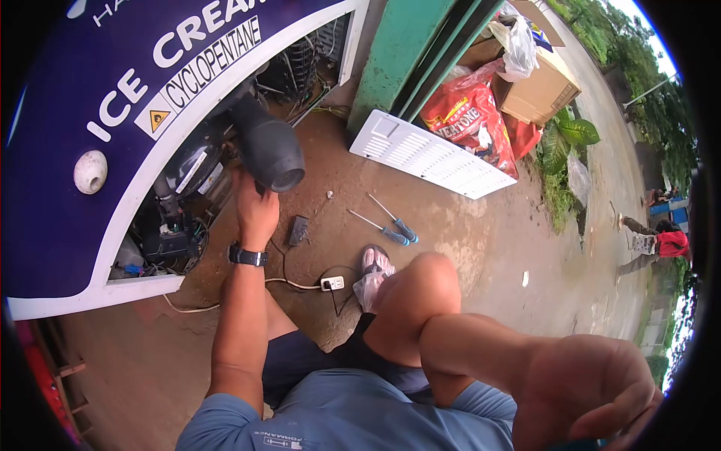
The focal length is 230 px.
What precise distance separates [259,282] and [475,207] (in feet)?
3.17

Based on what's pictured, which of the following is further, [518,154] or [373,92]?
[518,154]

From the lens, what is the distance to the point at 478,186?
0.85 metres

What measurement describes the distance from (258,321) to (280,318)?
0.733ft

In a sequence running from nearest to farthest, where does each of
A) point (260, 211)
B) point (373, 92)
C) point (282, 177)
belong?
1. point (282, 177)
2. point (260, 211)
3. point (373, 92)

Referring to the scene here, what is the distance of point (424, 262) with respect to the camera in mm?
373

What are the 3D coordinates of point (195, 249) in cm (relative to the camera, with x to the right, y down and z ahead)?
(-31.0, 5.2, 37.0)

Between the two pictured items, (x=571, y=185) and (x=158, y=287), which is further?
(x=571, y=185)

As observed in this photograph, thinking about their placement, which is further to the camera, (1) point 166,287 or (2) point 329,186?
(2) point 329,186

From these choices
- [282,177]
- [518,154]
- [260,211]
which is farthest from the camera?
[518,154]

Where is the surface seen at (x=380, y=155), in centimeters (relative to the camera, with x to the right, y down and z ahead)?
(9.3, -24.0, 80.9)

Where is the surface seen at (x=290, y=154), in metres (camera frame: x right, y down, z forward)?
(-0.080, -0.085, 0.275)

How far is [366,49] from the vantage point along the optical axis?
1.487ft

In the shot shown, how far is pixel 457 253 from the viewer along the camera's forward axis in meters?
0.93

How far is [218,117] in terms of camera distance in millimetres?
367

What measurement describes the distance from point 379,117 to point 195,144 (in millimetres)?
482

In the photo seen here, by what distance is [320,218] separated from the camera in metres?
0.78

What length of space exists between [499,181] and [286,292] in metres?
0.91

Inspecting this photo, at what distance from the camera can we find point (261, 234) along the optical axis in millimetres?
339

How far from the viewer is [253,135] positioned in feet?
0.89

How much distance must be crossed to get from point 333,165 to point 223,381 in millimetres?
732

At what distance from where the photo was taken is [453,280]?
14.32 inches

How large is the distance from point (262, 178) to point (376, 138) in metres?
0.53
